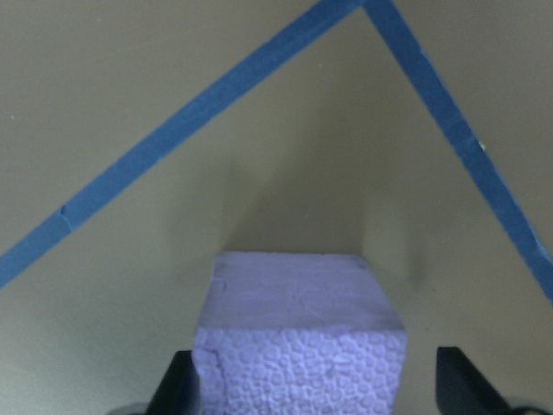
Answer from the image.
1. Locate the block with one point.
(302, 338)
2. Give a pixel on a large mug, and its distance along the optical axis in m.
not in the image
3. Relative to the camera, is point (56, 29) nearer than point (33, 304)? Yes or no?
yes
